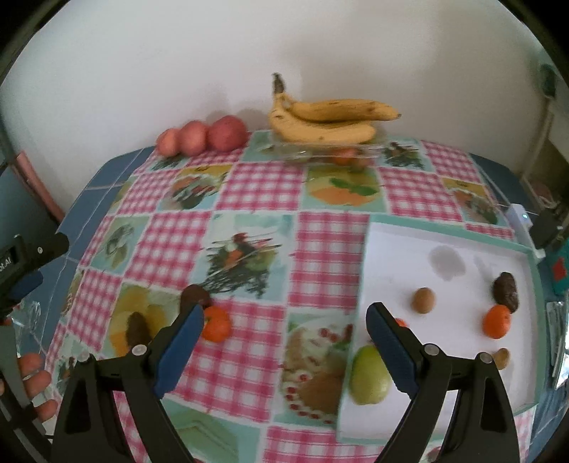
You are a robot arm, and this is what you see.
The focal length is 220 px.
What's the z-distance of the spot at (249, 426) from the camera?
14.9 centimeters.

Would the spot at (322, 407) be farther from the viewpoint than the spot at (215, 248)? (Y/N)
N.

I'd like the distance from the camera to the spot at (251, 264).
24.9 centimeters.

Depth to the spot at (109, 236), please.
31.2 centimeters.

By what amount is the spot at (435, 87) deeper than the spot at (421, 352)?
20.3 centimeters.

